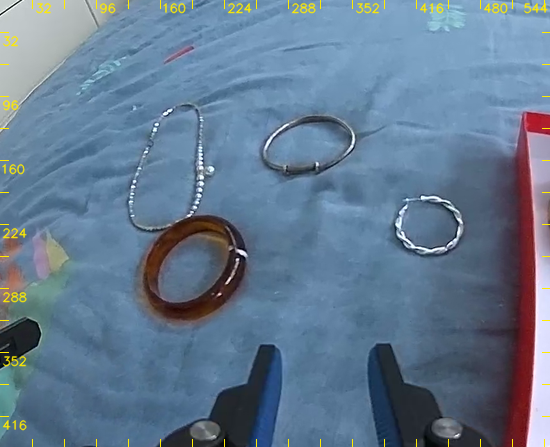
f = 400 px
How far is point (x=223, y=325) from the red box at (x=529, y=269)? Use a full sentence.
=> The direct distance between point (x=223, y=325) and the red box at (x=529, y=269) works out to 16.6 centimeters.
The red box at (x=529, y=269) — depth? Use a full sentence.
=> Measured from the camera, the red box at (x=529, y=269) is 15.4 centimeters away.
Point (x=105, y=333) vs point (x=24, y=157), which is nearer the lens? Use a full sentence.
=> Of point (x=105, y=333) and point (x=24, y=157), the lower depth value goes to point (x=105, y=333).
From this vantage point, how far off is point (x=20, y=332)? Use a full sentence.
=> The scene depth at point (x=20, y=332) is 18.2 centimeters.
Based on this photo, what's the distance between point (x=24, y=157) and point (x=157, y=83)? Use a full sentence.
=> From point (x=24, y=157) to point (x=157, y=83) it is 22.7 centimeters.
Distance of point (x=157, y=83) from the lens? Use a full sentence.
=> The image puts point (x=157, y=83) at a depth of 45.6 centimeters.
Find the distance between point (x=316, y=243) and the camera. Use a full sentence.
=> Point (x=316, y=243) lies at roughly 23.1 centimeters from the camera.
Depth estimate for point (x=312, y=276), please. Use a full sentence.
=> The distance from the camera to point (x=312, y=276) is 21.8 centimeters.
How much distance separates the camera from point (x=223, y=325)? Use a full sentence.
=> The camera is separated from point (x=223, y=325) by 22.0 centimeters.
